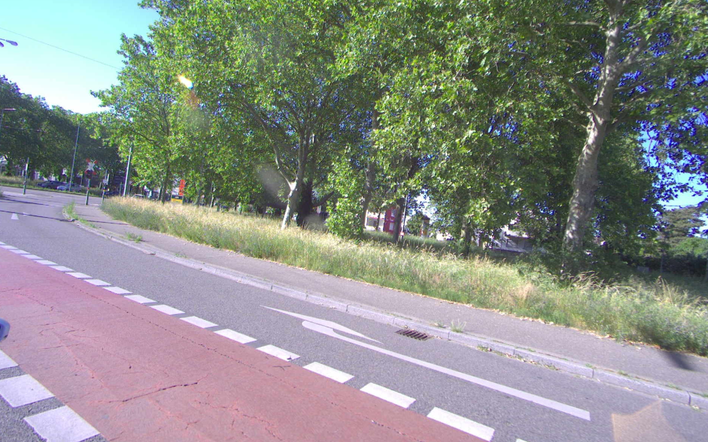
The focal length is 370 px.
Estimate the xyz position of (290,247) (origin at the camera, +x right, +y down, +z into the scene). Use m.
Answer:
(-2.05, 0.83, 12.05)

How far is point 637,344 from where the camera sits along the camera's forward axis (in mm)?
6553

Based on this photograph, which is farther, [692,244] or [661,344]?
[692,244]

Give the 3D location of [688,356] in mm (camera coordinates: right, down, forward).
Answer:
(5554, 2173, 6053)

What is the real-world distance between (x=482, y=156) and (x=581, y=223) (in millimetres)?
4062

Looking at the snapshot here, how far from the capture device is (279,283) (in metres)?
8.35

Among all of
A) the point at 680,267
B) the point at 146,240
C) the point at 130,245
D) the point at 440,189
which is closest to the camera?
the point at 440,189

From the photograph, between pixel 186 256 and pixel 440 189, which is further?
pixel 186 256

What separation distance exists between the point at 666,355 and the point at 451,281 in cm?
422

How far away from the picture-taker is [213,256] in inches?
452

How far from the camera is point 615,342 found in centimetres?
643

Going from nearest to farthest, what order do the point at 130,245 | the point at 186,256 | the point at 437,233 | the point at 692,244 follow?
1. the point at 186,256
2. the point at 130,245
3. the point at 437,233
4. the point at 692,244

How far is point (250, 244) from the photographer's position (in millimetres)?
12874

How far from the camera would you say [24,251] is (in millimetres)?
8653

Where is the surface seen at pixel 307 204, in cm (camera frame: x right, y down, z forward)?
(-458, -155, 3654)

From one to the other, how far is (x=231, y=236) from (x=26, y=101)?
266 ft

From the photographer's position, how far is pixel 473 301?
8.29 m

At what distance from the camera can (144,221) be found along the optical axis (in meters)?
17.4

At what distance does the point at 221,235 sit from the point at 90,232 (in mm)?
6560

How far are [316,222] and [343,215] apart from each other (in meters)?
19.0

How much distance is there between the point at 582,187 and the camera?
36.2ft

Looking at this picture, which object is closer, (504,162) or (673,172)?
(504,162)

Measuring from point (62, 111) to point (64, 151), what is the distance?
7.58m
